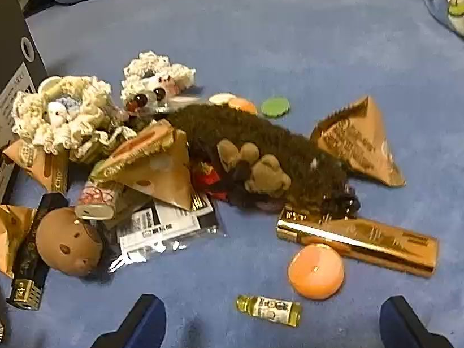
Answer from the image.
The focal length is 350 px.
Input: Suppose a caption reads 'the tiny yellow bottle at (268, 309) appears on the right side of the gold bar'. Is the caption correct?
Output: no
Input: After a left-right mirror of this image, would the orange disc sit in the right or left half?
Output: left
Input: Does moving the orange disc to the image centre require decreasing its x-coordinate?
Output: yes
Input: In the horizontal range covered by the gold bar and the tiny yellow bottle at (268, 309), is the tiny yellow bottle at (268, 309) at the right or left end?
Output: left
